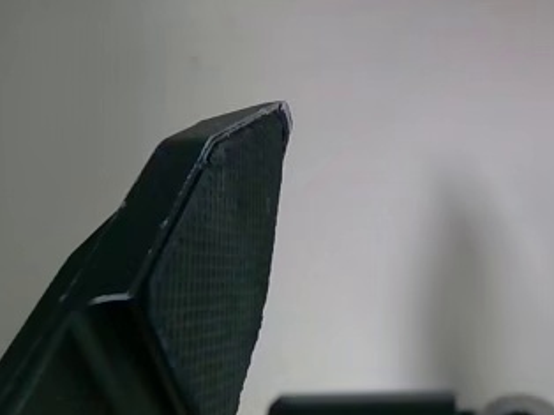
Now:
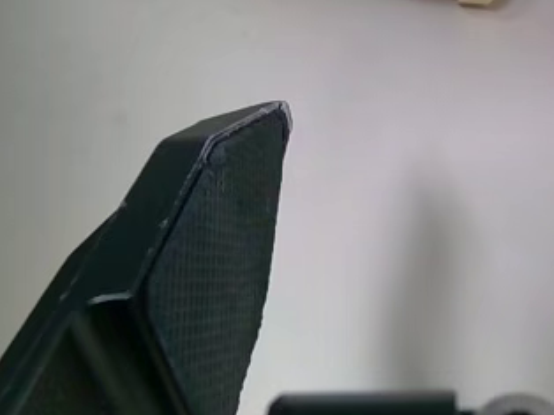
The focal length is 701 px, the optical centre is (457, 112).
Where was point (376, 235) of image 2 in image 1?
[420, 162]
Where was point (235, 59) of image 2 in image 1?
[294, 10]
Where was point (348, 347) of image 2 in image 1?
[396, 252]
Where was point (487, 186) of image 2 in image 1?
[520, 123]
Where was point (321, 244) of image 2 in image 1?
[372, 168]
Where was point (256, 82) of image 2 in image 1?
[313, 30]
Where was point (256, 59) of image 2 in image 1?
[313, 10]
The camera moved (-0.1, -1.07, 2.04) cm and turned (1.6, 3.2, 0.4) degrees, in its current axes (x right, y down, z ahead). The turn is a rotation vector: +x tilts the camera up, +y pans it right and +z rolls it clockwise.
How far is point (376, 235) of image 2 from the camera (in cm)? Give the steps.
Same point in image 1: (420, 162)
Lens distortion: small
Without the rotation = (420, 162) rotated by (-1.6, -3.2, -0.4) degrees = (381, 182)
Shift in y = 182 - 235 = -53 px
Pixels from centre = 182 - 112 = 70 px
Depth = (focal length * move down - pixels from centre * move ahead) / shift = (701 * (-1.07) - 70 * 2.04) / (-53) = (-750.07 - 142.8) / (-53) = -892.87 / (-53) = 16.8 cm
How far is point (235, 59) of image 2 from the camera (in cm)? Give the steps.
Same point in image 1: (294, 10)
Lens distortion: small
Without the rotation = (294, 10) rotated by (-1.6, -3.2, -0.4) degrees = (252, 30)
Shift in y = 30 - 59 = -29 px
Pixels from centre = 30 - 112 = -82 px
Depth = (focal length * move down - pixels from centre * move ahead) / shift = (701 * (-1.07) - (-82) * 2.04) / (-29) = (-750.07 - (-167.28)) / (-29) = -582.79 / (-29) = 20.1 cm
